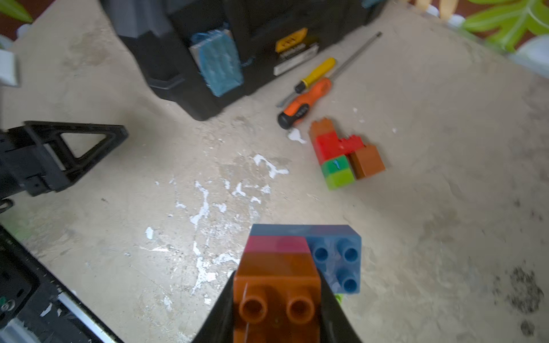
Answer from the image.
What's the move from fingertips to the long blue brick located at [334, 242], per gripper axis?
Right 3.4 centimeters / up 0.7 centimeters / forward 1.7 centimeters.
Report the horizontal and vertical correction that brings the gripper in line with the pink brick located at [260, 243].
Left 0.7 centimeters / up 1.4 centimeters.
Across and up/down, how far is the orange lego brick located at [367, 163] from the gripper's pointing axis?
Right 13.4 centimeters / down 2.8 centimeters.
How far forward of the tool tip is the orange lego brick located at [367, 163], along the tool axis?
19.3 centimeters.
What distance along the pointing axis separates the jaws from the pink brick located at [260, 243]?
0.9 centimeters.
